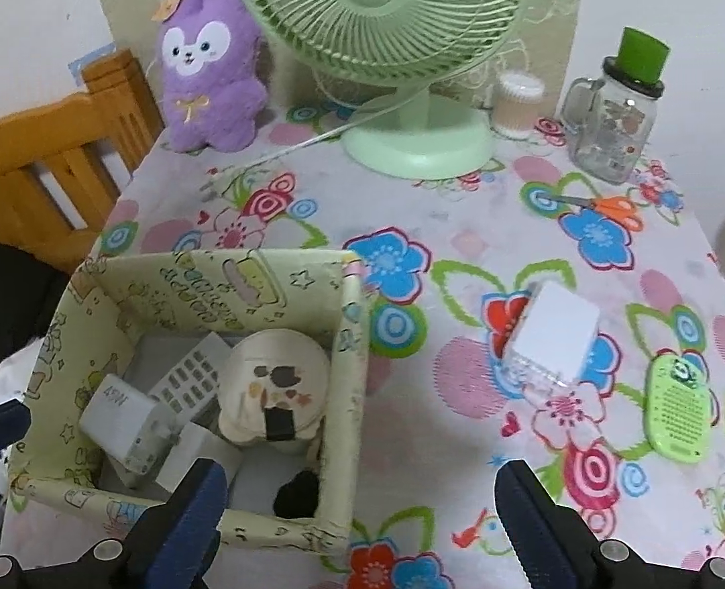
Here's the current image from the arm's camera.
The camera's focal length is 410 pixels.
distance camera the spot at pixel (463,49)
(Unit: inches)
Around 10.9 inches.

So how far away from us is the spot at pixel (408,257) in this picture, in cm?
Roughly 35.2 centimetres from the viewpoint.

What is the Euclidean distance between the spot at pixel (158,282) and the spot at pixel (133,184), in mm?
Somewhere around 292 millimetres.

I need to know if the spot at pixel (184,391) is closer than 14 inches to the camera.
yep

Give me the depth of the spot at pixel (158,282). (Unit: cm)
24.6 centimetres, roughly.

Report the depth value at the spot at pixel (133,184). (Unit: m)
It's 0.453 metres away.

